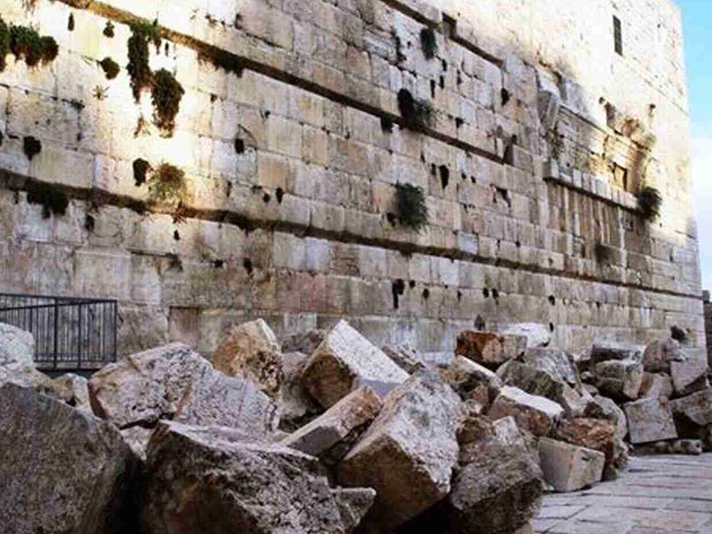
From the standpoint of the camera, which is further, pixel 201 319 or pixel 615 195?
pixel 615 195

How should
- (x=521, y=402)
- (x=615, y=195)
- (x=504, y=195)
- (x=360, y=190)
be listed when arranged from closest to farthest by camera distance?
(x=521, y=402), (x=360, y=190), (x=504, y=195), (x=615, y=195)

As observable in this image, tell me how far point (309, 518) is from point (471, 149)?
8880 millimetres

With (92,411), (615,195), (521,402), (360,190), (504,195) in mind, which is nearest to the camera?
(92,411)

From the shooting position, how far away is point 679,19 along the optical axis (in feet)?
62.8

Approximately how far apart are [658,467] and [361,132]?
456 centimetres

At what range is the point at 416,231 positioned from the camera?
9792 mm

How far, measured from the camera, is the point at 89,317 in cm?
639

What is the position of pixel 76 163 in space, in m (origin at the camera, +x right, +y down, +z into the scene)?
(-2.10, -0.78, 6.47)

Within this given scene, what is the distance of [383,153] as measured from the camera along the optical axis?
9.51 metres

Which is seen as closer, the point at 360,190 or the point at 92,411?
the point at 92,411

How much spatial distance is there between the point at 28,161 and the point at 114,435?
4.06 meters

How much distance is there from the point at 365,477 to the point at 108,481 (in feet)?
3.72

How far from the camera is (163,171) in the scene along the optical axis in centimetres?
702

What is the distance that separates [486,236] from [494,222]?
1.10ft

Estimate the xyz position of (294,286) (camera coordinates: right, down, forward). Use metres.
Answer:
(-0.58, 0.19, 8.10)

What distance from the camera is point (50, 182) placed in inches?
249

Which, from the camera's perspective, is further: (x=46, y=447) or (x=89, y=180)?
(x=89, y=180)

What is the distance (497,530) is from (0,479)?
2030 mm

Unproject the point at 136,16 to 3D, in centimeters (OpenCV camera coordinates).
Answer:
(-180, -205, 701)

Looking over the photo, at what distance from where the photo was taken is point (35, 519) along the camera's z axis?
2460mm

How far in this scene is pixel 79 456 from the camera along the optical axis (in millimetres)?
2586

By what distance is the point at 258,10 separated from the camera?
809 cm
